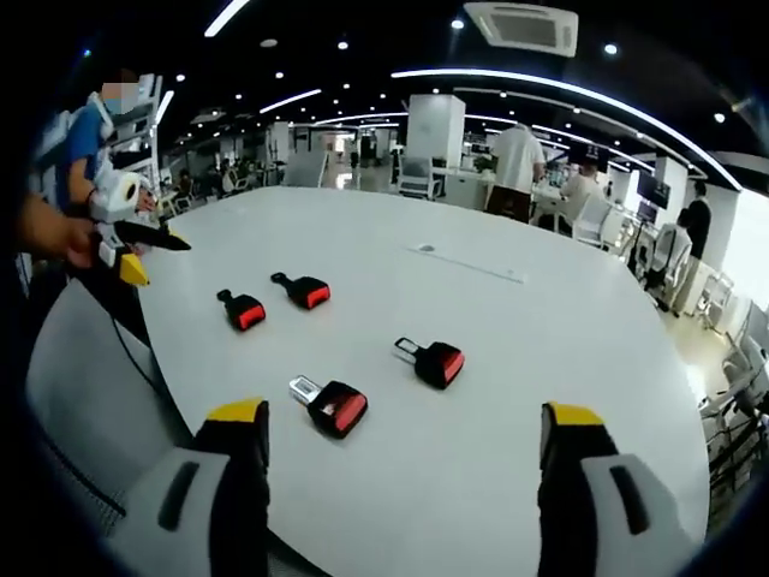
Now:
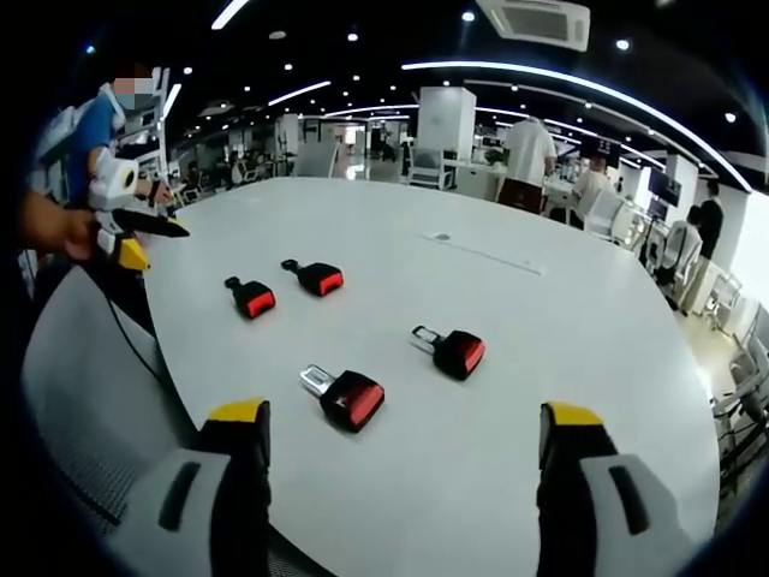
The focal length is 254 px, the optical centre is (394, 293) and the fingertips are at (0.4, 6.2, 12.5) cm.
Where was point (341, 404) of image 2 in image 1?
[327, 412]
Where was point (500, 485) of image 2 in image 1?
[481, 488]
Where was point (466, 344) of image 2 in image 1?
[446, 355]
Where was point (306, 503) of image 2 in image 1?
[301, 509]
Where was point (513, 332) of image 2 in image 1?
[494, 341]
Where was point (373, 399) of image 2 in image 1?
[356, 408]
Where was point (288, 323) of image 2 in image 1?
[278, 336]
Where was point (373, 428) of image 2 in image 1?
[357, 435]
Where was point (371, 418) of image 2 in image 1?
[355, 426]
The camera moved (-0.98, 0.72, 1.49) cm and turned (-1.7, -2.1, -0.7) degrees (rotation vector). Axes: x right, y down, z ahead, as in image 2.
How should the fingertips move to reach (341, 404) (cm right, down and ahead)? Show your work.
Match in image 1: (327, 412)
Lens distortion: small
Corrected for the turn = (327, 412) rotated by (1.7, 2.1, 0.7) degrees = (336, 401)
Disparity in x = 336 - 341 = -5 px, too small to triangulate
Depth by eye ≈ 20.3 cm
Right of the camera ≈ -4.6 cm
Down from the camera ≈ 9.7 cm
From the fingertips = (right, down, depth) - fingertips = (-4.6, 9.7, 20.3) - (0.4, 6.2, 12.5) = (-5.0, 3.5, 7.8) cm
Between the fingers? no
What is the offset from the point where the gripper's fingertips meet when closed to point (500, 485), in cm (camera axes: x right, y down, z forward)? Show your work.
Match in image 1: (481, 488)
Lens distortion: too large to triangulate
Depth by eye ≈ 15.9 cm
Right of the camera ≈ 9.1 cm
Down from the camera ≈ 16.6 cm
From the fingertips = (right, down, depth) - fingertips = (9.1, 16.6, 15.9) - (0.4, 6.2, 12.5) = (8.7, 10.4, 3.4) cm
Between the fingers? no
